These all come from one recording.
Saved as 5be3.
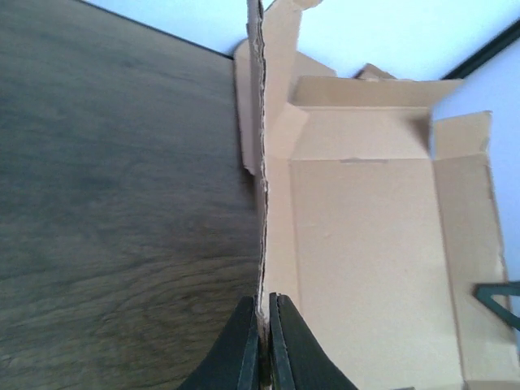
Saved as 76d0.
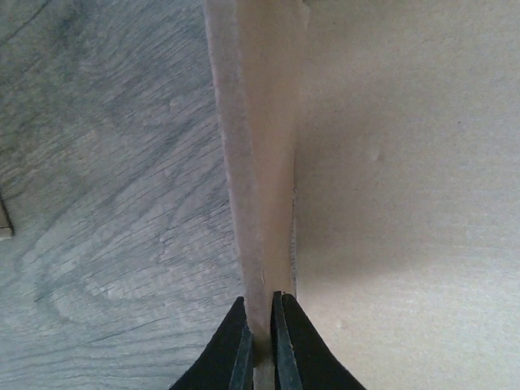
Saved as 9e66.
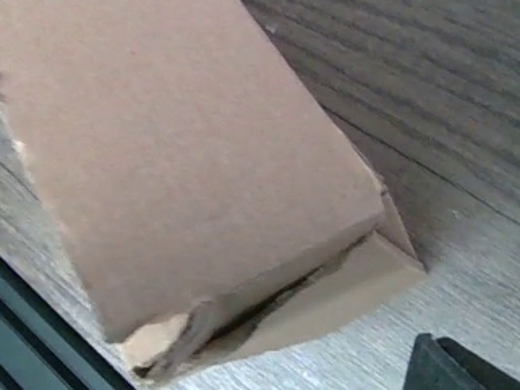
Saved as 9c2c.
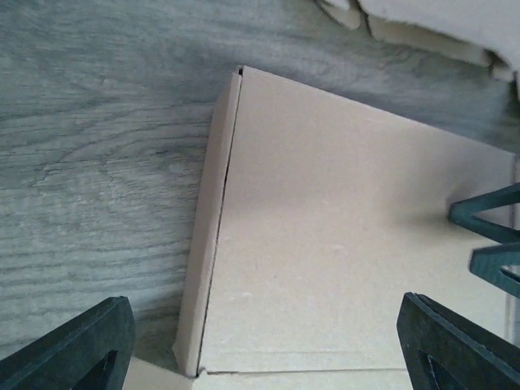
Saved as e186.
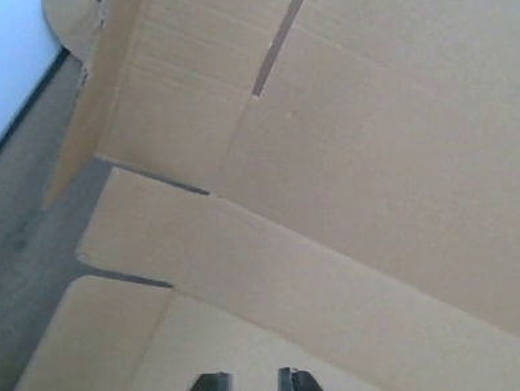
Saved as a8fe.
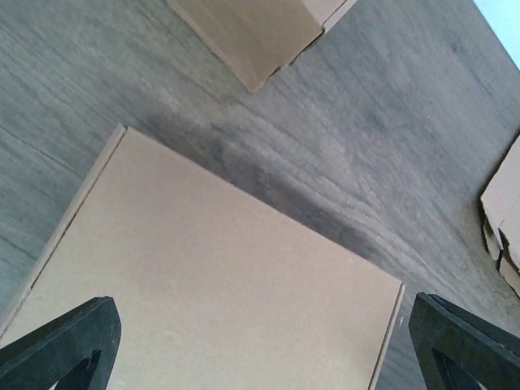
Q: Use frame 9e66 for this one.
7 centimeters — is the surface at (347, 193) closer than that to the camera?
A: No
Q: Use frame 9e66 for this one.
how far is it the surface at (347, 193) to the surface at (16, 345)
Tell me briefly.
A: The distance is about 29.8 centimeters.
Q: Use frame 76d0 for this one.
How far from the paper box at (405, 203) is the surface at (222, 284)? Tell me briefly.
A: I'd say 9.7 centimeters.
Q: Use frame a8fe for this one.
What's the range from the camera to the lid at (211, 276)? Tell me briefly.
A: I'd estimate 20.7 centimeters.
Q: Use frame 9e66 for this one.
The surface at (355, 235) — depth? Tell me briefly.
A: About 13.0 centimeters.
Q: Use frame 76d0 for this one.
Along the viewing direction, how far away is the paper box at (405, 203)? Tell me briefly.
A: Roughly 11.9 centimeters.
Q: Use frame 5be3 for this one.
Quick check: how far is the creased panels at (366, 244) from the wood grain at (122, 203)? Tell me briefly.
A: About 25.9 centimeters, straight-line.
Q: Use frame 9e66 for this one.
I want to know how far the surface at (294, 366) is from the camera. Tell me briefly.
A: Around 31.4 centimeters.
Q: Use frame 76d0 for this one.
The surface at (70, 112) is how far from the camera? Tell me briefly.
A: The camera is 18.5 centimeters from the surface at (70, 112).
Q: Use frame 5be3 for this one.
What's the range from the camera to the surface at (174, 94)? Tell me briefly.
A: Looks like 43.6 centimeters.
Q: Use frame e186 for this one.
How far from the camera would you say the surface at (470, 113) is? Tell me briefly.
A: The surface at (470, 113) sits about 25.2 centimeters away.
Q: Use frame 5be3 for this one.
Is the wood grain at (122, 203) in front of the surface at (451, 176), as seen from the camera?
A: Yes
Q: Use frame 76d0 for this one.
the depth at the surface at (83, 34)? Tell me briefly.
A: Around 17.1 centimeters.
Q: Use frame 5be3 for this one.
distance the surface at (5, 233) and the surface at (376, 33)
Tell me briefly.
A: Approximately 69.4 centimeters.
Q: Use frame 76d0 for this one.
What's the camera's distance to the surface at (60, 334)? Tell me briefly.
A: Somewhere near 22.8 centimeters.
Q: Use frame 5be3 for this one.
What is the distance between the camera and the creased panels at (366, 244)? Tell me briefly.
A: The camera is 34.9 centimeters from the creased panels at (366, 244).
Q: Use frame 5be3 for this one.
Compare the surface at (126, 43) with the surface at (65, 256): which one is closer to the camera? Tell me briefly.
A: The nearer one is the surface at (65, 256).
